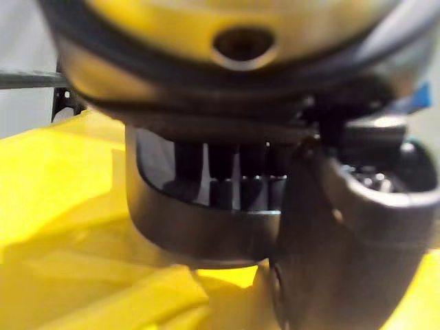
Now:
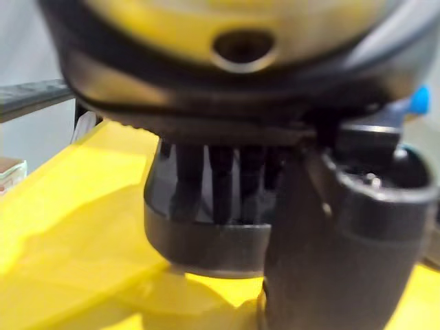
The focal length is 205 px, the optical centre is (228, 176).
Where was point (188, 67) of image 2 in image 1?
moved
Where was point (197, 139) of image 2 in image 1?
on the gripper
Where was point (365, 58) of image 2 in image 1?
moved
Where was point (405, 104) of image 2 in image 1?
on the gripper
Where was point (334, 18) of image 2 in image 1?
moved
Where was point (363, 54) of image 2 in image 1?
moved
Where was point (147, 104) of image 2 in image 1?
on the gripper
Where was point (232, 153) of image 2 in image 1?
on the gripper
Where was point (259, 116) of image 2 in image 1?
on the gripper
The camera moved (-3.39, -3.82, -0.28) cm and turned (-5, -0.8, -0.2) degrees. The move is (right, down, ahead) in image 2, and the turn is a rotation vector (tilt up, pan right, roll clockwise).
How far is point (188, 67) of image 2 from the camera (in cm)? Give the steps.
Same point in image 1: it moved, so can't triangulate
Depth ≈ 4.4 cm
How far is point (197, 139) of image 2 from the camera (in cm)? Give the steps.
Same point in image 1: it moves with the camera, so can't triangulate
Depth ≈ 6.2 cm
